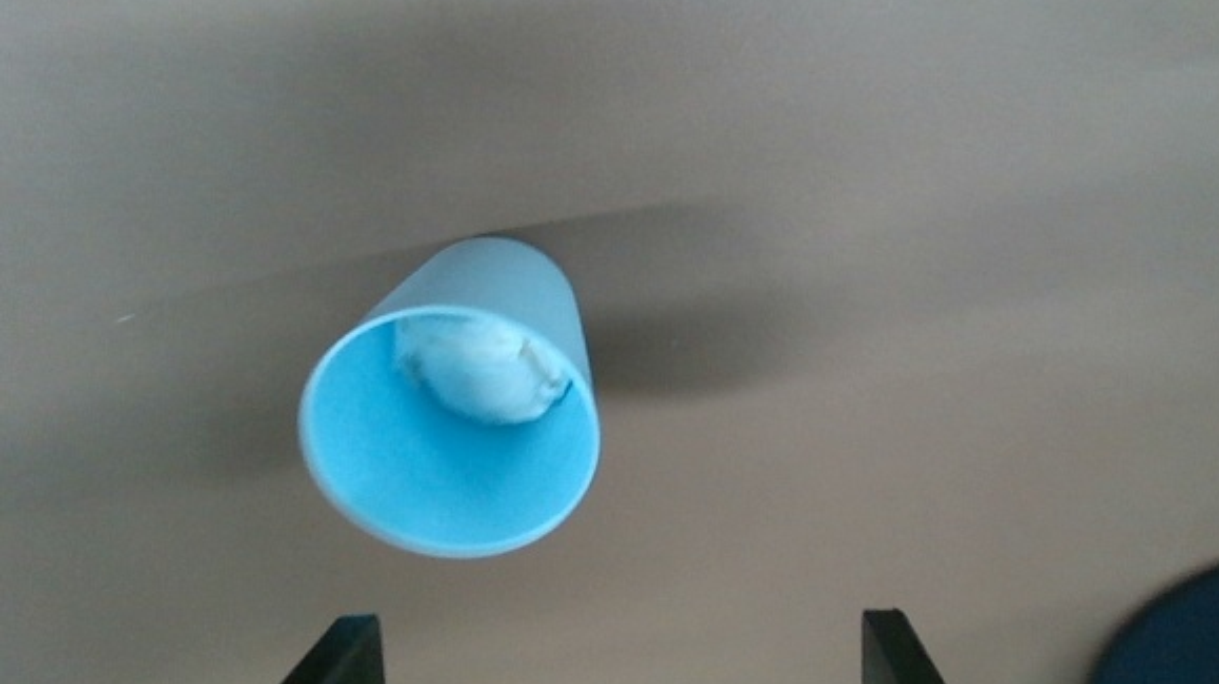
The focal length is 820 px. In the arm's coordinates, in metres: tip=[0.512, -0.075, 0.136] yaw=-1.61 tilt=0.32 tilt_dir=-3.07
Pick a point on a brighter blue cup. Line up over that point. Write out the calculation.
Brighter blue cup: pixel (447, 415)
Going straight down, the gripper lands at: (628, 327)
Offset right in the picture ≈ -0.062 m
Offset up in the picture ≈ -0.021 m
Picture right, in the arm's axes = (cos(yaw), sin(yaw)) = (cos(-1.61), sin(-1.61)) = (-0.039, -0.999)
Picture up, in the arm's axes = (-sin(yaw), cos(yaw)) = (0.999, -0.039)
Move = offset right × picture right + offset up × picture up = -0.062 × (-0.039, -0.999) + (-0.021) × (0.999, -0.039) = (-0.019, 0.063) m
Target = tip + move = (0.512, -0.075) + (-0.019, 0.063) = (0.493, -0.012) m
Length of the move = √((-0.019)² + 0.063²) = 0.066 m
Lined up before moving (within 0.02 m)? 0.066 ≥ 0.02, so no
